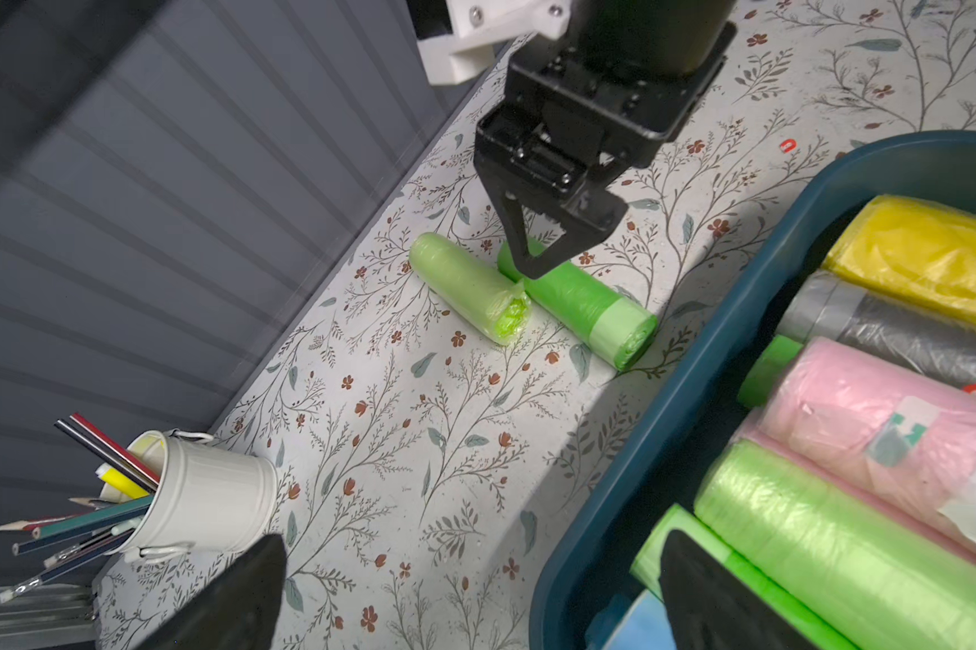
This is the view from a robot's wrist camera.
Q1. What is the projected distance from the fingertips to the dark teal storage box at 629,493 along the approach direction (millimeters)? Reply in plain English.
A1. Approx. 97 mm.

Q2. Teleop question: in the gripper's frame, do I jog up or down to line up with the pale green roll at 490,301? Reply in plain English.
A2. You'd move down.

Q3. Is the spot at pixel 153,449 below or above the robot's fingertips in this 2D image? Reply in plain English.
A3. The spot at pixel 153,449 appears above the robot's fingertips in the 2D image.

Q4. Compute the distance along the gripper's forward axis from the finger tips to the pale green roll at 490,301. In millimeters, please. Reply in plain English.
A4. 236 mm from the fingertips.

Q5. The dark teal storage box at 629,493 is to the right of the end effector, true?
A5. yes

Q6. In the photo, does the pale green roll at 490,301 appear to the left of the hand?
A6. no

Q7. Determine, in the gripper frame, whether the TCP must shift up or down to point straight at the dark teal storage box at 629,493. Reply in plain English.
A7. Move down.

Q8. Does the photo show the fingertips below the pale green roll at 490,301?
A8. Yes.

